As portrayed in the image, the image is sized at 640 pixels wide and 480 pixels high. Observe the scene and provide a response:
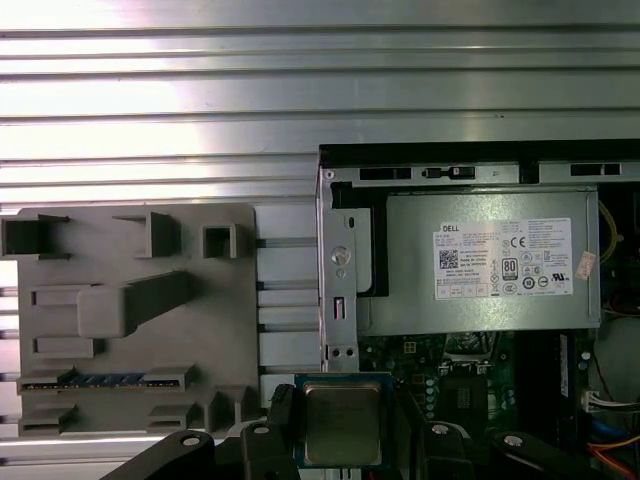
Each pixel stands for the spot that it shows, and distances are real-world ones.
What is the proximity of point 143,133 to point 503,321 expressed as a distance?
1.116 ft

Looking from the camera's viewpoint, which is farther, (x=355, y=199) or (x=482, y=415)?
(x=482, y=415)

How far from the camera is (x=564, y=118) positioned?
0.376 m

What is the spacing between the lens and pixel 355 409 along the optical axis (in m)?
0.146

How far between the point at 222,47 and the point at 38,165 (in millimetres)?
205

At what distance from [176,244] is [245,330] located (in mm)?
102

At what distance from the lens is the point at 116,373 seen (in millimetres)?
362

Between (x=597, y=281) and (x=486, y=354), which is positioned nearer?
(x=597, y=281)

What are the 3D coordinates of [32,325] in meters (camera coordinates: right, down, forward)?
(-0.265, 0.074, 0.360)

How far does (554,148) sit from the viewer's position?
0.204 meters

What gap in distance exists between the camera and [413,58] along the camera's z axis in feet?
1.224

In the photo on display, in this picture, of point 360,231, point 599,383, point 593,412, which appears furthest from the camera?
point 599,383

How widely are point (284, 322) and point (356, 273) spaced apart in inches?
7.33

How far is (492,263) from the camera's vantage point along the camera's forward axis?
0.216 metres

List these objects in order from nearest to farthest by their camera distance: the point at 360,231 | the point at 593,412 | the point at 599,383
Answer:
the point at 360,231 < the point at 593,412 < the point at 599,383

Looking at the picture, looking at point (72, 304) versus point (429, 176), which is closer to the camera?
point (429, 176)

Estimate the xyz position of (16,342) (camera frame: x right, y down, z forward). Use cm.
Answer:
(-28.5, 9.2, 36.7)

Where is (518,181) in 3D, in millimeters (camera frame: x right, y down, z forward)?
(104, -33, 206)

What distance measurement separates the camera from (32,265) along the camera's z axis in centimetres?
36.1

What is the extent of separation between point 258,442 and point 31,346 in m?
0.349

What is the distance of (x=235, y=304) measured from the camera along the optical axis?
14.40 inches

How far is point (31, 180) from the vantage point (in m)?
0.367

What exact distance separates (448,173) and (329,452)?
0.143m
